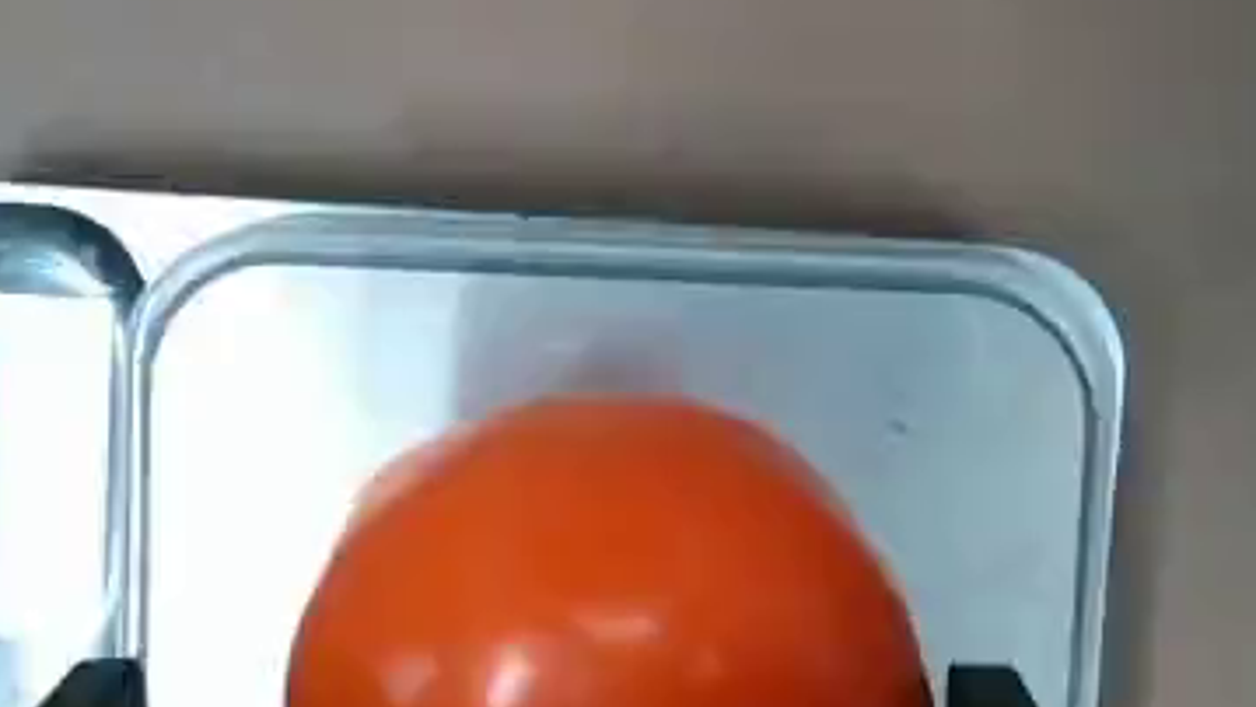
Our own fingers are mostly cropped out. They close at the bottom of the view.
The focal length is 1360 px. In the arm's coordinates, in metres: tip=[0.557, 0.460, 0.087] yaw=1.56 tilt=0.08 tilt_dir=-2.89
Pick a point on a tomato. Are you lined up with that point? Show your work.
Tomato: at (610, 701)
Going straight down, the gripper lands at: (556, 676)
Offset right in the picture ~ 0.007 m
Offset up in the picture ~ 0.010 m
Picture right, in the arm's axes = (cos(yaw), sin(yaw)) = (cos(1.56), sin(1.56)) = (0.011, 1.000)
Picture up, in the arm's axes = (-sin(yaw), cos(yaw)) = (-1.000, 0.011)
Move = offset right * picture right + offset up * picture up = 0.007 * (0.011, 1.000) + 0.010 * (-1.000, 0.011) = (-0.010, 0.007) m
Goal = tip + move = (0.557, 0.460) + (-0.010, 0.007) = (0.547, 0.467) m
Length of the move = sqrt((-0.010)**2 + 0.007**2) = 0.012 m
Lined up (within 0.02 m)? 0.012 < 0.02, so yes
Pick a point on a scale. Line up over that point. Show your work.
Scale: at (984, 407)
Going straight down, the gripper lands at: (556, 676)
Offset right in the picture ~ 0.061 m
Offset up in the picture ~ 0.021 m
Picture right, in the arm's axes = (cos(yaw), sin(yaw)) = (cos(1.56), sin(1.56)) = (0.011, 1.000)
Picture up, in the arm's axes = (-sin(yaw), cos(yaw)) = (-1.000, 0.011)
Move = offset right * picture right + offset up * picture up = 0.061 * (0.011, 1.000) + 0.021 * (-1.000, 0.011) = (-0.020, 0.061) m
Goal = tip + move = (0.557, 0.460) + (-0.020, 0.061) = (0.537, 0.521) m
Length of the move = sqrt((-0.020)**2 + 0.061**2) = 0.064 m
Already lined up (within 0.02 m)? 0.064 >= 0.02, so no
